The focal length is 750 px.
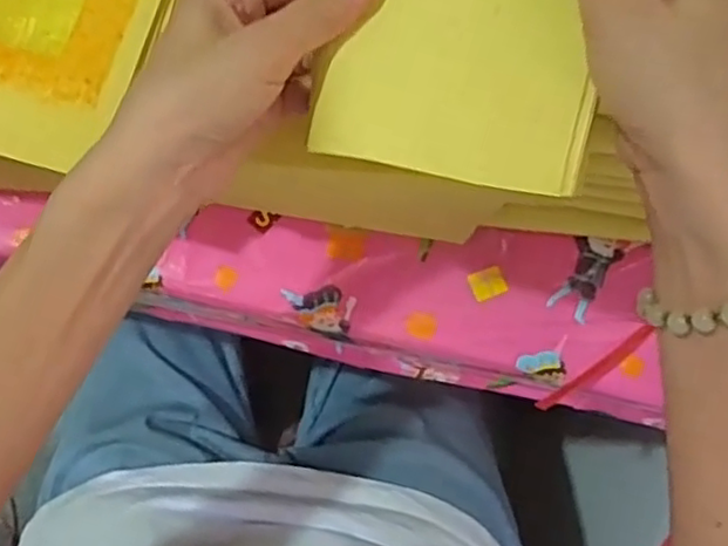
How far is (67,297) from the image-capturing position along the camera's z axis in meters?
0.28

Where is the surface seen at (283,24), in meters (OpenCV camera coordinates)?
(-0.030, -0.093, 0.274)

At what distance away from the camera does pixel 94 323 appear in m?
0.29

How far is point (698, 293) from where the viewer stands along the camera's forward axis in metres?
0.27

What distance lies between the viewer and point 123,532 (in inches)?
21.14

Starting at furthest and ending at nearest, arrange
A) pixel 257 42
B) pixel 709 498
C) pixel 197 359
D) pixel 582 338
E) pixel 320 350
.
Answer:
pixel 197 359 > pixel 320 350 > pixel 582 338 > pixel 709 498 > pixel 257 42

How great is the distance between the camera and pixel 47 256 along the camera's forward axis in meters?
0.27

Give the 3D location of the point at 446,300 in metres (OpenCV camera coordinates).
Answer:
(0.049, 0.016, 0.460)

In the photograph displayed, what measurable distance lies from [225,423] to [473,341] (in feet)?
0.84

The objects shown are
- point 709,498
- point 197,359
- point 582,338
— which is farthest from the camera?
point 197,359

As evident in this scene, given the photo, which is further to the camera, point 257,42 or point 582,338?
point 582,338

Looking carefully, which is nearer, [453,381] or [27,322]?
[27,322]

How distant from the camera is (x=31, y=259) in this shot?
275 mm

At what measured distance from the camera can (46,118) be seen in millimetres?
348

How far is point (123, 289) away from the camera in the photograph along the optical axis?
0.30 metres

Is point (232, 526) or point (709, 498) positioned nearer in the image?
point (709, 498)

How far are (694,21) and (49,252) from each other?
0.24 m

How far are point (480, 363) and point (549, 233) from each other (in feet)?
0.30

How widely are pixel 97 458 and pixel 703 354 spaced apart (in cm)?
46.2

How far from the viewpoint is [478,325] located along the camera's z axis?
45.9 cm

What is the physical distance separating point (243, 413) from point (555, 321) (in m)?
0.29

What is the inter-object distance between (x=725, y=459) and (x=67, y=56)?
13.34 inches

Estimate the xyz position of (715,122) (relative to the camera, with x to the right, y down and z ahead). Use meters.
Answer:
(0.112, -0.048, 0.243)
